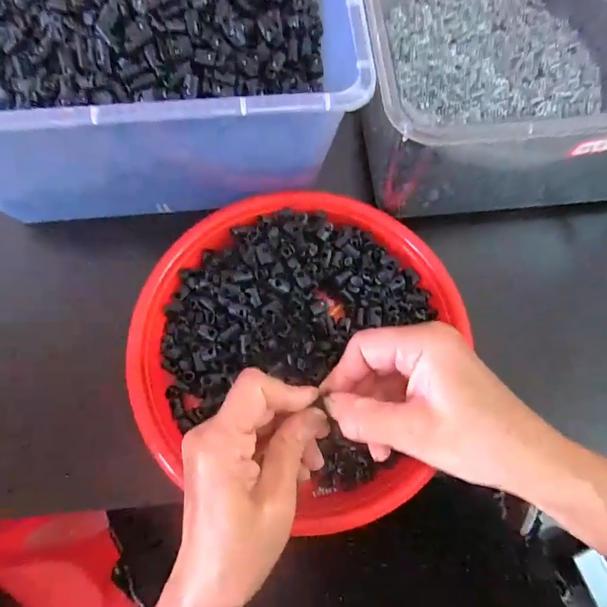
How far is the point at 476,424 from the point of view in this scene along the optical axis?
0.687 feet

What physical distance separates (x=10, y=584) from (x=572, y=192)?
0.818m

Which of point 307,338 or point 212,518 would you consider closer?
point 212,518

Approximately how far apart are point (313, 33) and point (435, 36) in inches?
5.75

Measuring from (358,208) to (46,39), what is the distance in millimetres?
266

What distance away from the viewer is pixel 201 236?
1.115 feet

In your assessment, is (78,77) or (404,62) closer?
(78,77)

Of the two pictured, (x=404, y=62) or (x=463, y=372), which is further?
(x=404, y=62)

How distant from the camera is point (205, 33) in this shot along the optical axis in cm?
29.2

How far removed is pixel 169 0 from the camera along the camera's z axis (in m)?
0.288

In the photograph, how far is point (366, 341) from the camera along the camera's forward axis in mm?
247

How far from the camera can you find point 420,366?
227 mm

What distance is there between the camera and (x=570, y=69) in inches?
15.50

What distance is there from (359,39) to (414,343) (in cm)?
17.4

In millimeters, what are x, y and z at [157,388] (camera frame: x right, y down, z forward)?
(-105, 61, 312)

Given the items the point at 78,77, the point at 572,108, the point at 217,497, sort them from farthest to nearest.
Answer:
1. the point at 572,108
2. the point at 78,77
3. the point at 217,497

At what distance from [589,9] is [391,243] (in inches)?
11.65

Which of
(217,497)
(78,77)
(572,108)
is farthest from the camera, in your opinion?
(572,108)

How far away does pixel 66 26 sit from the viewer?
0.310m

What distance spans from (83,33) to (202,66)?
0.089 meters

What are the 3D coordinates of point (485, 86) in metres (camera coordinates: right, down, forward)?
(0.159, -0.190, 0.380)

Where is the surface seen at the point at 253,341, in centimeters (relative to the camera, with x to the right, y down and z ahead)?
(-3.5, 2.6, 30.3)

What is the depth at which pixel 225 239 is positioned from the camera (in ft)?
1.131
